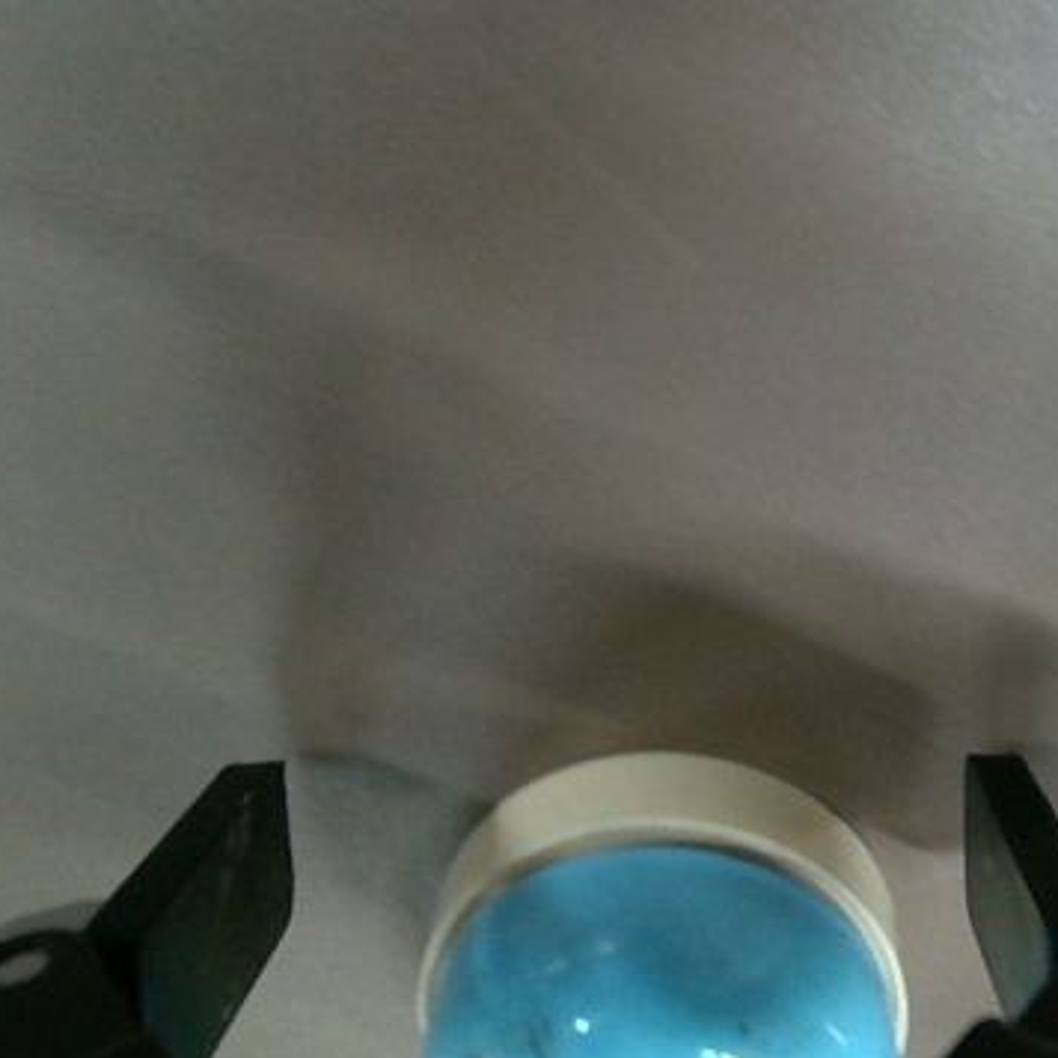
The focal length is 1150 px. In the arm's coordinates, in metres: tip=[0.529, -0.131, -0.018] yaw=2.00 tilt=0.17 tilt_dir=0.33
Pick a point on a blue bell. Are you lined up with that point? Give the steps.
Blue bell: at (664, 955)
Where the gripper would land: (626, 779)
Gap right in the picture ≈ 0.007 m
Gap up in the picture ≈ 0.003 m
Picture right, in the arm's axes = (cos(yaw), sin(yaw)) = (cos(2.00), sin(2.00)) = (-0.416, 0.909)
Picture up, in the arm's axes = (-sin(yaw), cos(yaw)) = (-0.909, -0.416)
Move = gap right * picture right + gap up * picture up = 0.007 * (-0.416, 0.909) + 0.003 * (-0.909, -0.416) = (-0.006, 0.005) m
Target = tip + move = (0.529, -0.131) + (-0.006, 0.005) = (0.523, -0.126) m
Length of the move = sqrt((-0.006)^2 + 0.005^2) = 0.008 m
Lined up (within 0.02 m)? 0.008 < 0.02, so yes
